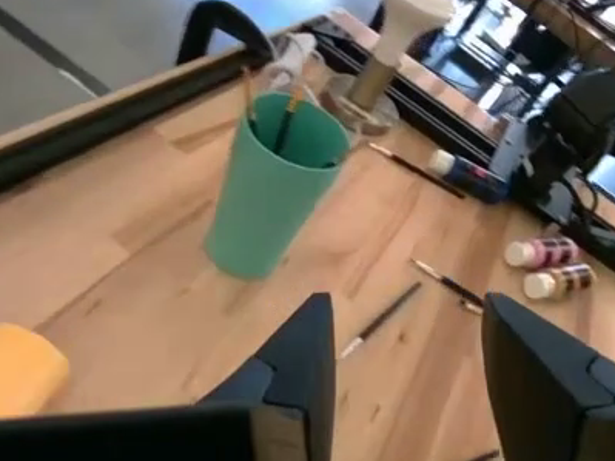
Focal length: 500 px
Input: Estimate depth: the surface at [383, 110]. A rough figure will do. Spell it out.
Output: Sixty-three centimetres.
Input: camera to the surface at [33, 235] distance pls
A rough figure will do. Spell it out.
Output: Thirty-six centimetres.
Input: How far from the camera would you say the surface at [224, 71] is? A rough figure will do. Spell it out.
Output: Fifty-six centimetres.
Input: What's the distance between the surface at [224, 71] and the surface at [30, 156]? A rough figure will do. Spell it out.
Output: Twenty-four centimetres.
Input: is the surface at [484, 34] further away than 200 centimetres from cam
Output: Yes.
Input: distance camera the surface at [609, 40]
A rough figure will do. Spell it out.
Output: One hundred fifty-one centimetres.
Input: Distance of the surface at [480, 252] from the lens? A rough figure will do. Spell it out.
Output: Fifty-four centimetres.
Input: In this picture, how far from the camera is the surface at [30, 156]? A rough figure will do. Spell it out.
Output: Thirty-nine centimetres.
